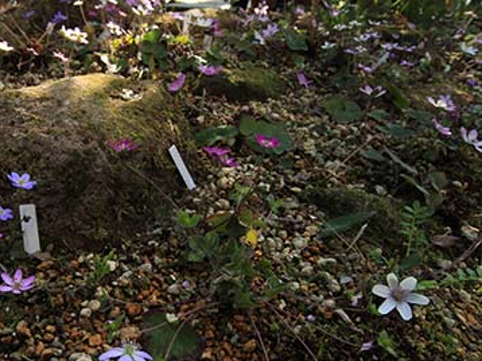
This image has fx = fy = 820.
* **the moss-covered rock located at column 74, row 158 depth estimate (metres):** 0.571
